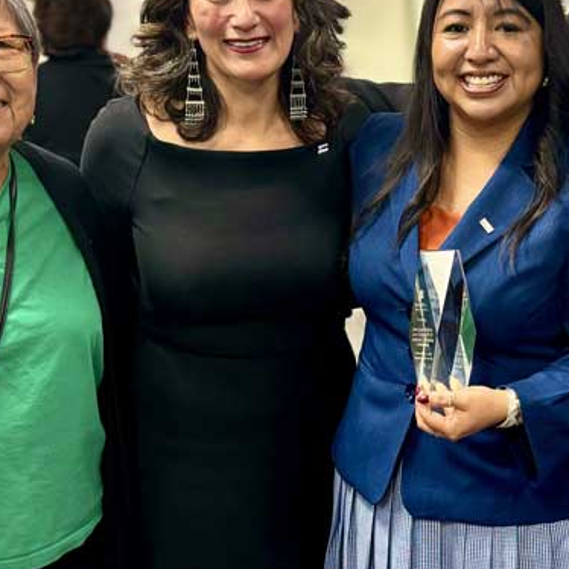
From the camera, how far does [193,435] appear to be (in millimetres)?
1721

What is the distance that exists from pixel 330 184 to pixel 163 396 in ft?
1.34

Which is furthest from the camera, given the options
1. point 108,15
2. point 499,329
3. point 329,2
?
point 108,15

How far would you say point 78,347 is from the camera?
156 cm

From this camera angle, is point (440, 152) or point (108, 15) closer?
point (440, 152)

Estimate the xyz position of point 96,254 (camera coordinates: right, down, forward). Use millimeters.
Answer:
(-269, -43, 1666)

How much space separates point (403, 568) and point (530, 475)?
0.21m

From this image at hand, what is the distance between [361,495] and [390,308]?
271 mm

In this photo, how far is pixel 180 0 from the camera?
1.75 meters

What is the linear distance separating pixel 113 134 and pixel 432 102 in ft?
1.70

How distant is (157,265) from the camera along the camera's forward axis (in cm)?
169

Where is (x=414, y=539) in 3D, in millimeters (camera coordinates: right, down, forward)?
(178, 347, 1543)

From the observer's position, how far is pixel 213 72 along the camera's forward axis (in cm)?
176

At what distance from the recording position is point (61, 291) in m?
1.57

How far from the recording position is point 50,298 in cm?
155

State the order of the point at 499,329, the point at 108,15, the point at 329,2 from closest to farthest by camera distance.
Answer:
the point at 499,329 < the point at 329,2 < the point at 108,15

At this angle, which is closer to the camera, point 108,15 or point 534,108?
point 534,108

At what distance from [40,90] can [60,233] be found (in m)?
2.09

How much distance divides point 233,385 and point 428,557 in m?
0.39

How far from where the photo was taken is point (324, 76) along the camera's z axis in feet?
5.84

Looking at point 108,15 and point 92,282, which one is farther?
point 108,15

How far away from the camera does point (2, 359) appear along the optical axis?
1.50m

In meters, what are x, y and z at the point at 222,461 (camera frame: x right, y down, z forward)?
(-0.09, 0.27, 1.72)
